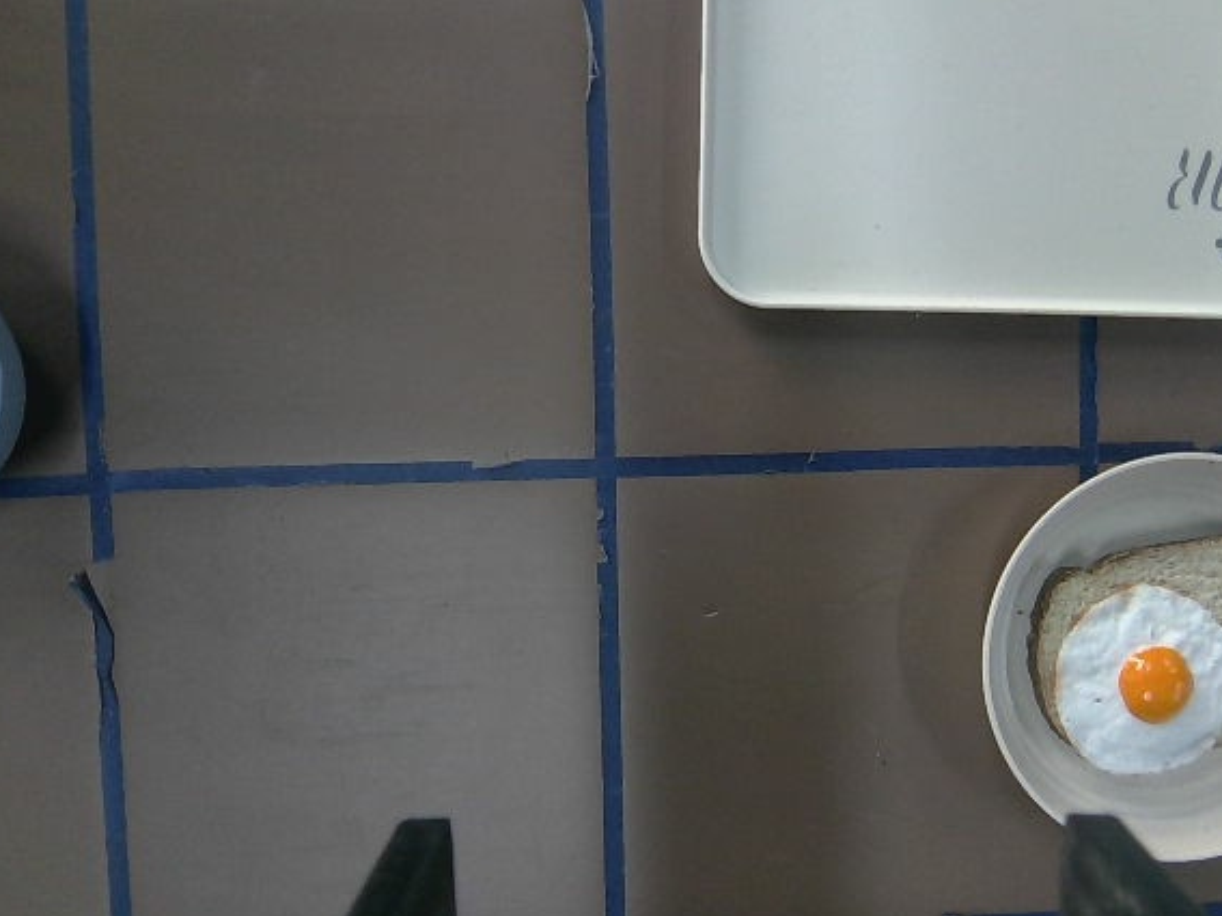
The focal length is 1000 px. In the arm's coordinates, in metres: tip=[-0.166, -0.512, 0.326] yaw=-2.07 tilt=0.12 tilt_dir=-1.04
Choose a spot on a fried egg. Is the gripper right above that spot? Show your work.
Fried egg: pixel (1151, 673)
Going straight down, the gripper lands at: (662, 596)
Error right in the picture: about 0.228 m
Error up in the picture: about -0.038 m
Picture right, in the arm's axes = (cos(yaw), sin(yaw)) = (cos(-2.07), sin(-2.07)) = (-0.479, -0.878)
Picture up, in the arm's axes = (-sin(yaw), cos(yaw)) = (0.878, -0.479)
Move = error right * picture right + error up * picture up = 0.228 * (-0.479, -0.878) + (-0.038) * (0.878, -0.479) = (-0.143, -0.182) m
Target = tip + move = (-0.166, -0.512) + (-0.143, -0.182) = (-0.309, -0.694) m
Length of the move = sqrt((-0.143)^2 + (-0.182)^2) = 0.231 m
Lined up (within 0.02 m)? 0.231 >= 0.02, so no
